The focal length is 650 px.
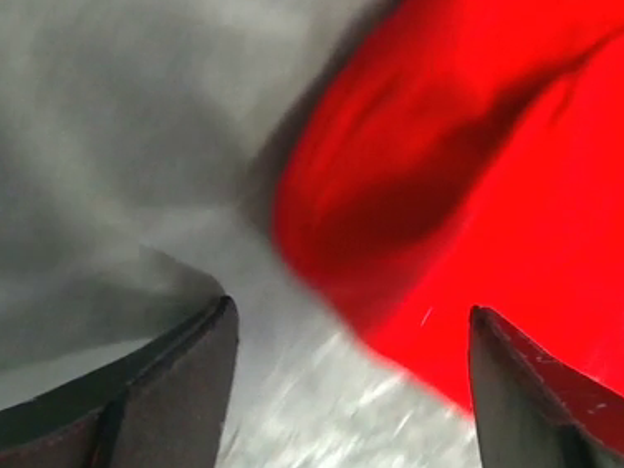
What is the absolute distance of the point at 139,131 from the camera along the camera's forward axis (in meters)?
0.121

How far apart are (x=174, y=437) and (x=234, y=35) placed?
0.072m

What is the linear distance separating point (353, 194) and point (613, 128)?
9.5cm

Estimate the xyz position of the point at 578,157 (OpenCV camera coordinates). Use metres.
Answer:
(0.076, -0.022, 0.178)

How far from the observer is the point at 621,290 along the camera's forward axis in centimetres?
25.7

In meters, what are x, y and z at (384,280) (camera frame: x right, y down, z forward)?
(0.016, 0.010, 0.140)

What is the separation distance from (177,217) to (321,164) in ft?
0.102

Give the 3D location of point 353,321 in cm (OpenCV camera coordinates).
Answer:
(1.1, 2.3, 16.8)

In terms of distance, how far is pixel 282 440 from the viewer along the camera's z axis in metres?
0.194

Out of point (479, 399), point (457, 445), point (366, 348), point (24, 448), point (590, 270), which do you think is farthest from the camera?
point (457, 445)

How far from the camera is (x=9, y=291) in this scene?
0.122 m

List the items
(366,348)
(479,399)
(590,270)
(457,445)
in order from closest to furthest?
(479,399), (366,348), (590,270), (457,445)

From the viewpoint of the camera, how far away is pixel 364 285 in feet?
0.460

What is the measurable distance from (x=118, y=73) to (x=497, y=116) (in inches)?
3.55

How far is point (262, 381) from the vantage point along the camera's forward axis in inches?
6.89

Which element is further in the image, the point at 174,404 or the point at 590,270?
the point at 590,270

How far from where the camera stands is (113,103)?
11.6cm

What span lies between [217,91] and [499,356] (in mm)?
71

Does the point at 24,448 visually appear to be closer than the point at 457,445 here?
Yes

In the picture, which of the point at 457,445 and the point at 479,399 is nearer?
the point at 479,399

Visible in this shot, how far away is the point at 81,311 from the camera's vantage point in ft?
0.435

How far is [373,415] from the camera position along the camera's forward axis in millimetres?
218

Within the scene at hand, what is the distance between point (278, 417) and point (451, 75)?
0.350ft
